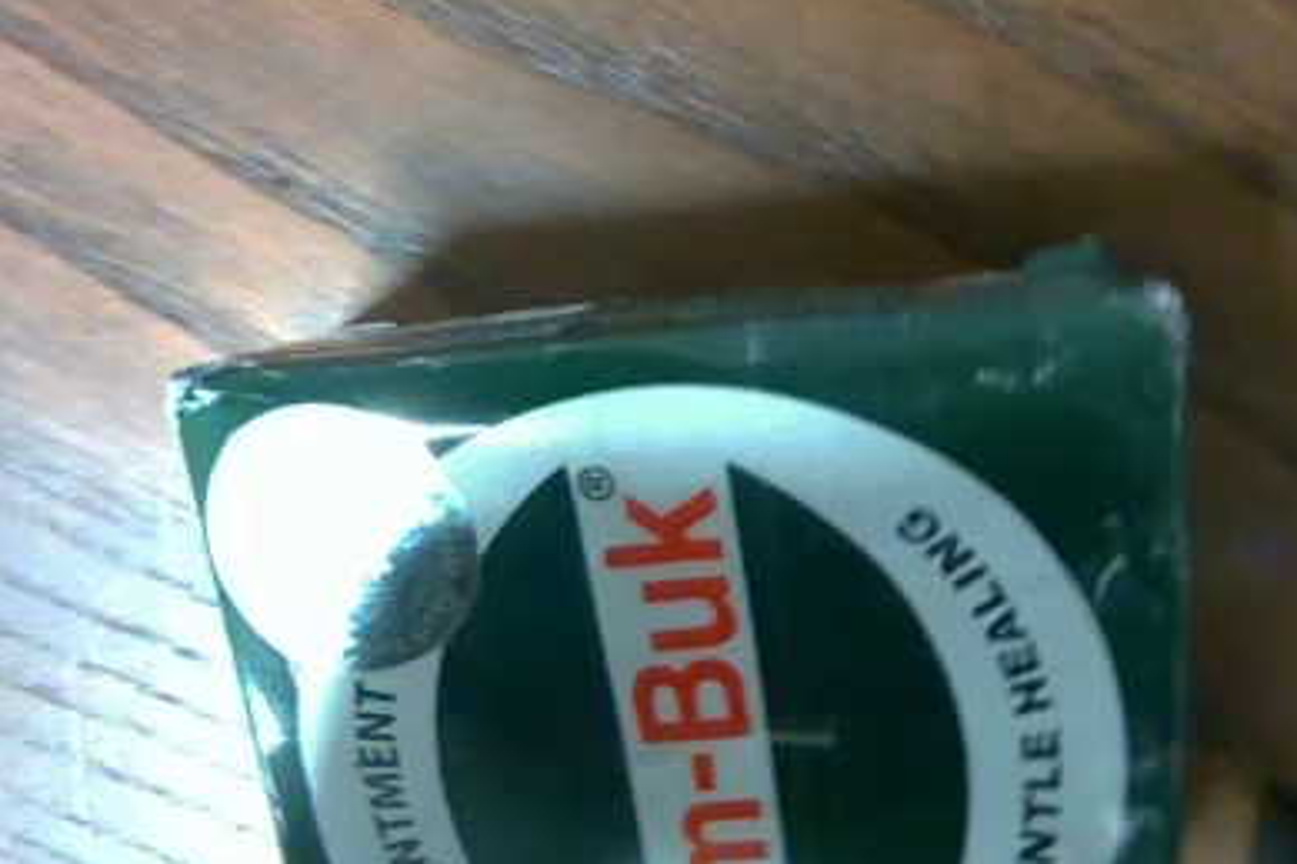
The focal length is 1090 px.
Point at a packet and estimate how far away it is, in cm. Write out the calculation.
Pixel: (698, 568)
Edges: (241, 680), (1181, 680)
Apparent size = 1181 - 241 = 940 px
True size ≈ 5.9 cm
Depth = focal length · true size / apparent size = 1090 · 5.9 / 940 = 6.8 cm
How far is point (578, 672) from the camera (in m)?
0.067
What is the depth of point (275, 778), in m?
0.070
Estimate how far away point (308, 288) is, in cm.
8.9
